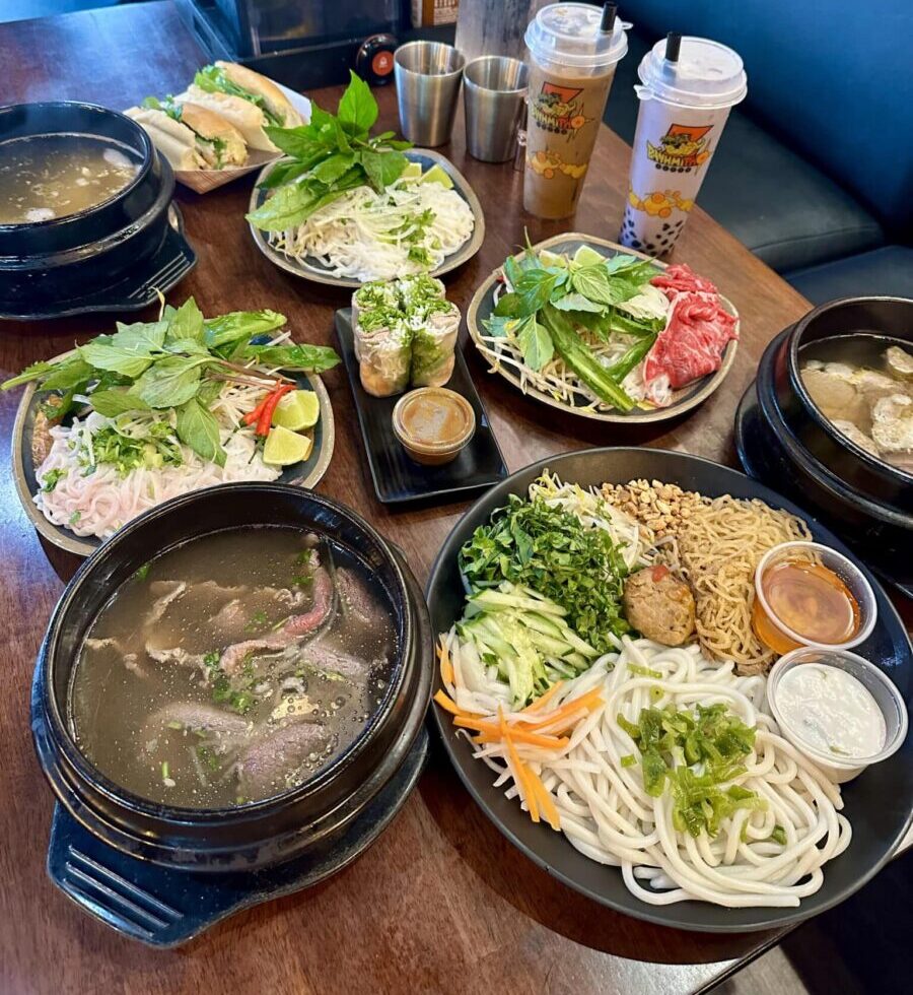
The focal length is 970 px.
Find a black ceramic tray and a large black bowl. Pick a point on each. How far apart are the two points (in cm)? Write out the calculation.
Black ceramic tray: pixel (203, 896), depth ≈ 45.6 cm
Large black bowl: pixel (284, 809), depth ≈ 42.6 cm
Offset in the image plane ≈ 6.7 cm
Depth offset = 45.6 − 42.6 = 3.0 cm
Distance = √(offset in the image plane² + depth offset²) = √(6.7² + 3.0²) = 7.3 cm
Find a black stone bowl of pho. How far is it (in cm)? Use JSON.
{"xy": [232, 678], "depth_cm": 50.5}
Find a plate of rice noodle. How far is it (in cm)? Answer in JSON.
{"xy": [167, 419], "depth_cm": 62.5}
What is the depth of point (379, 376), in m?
0.694
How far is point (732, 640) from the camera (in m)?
0.582
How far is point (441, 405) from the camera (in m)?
0.677
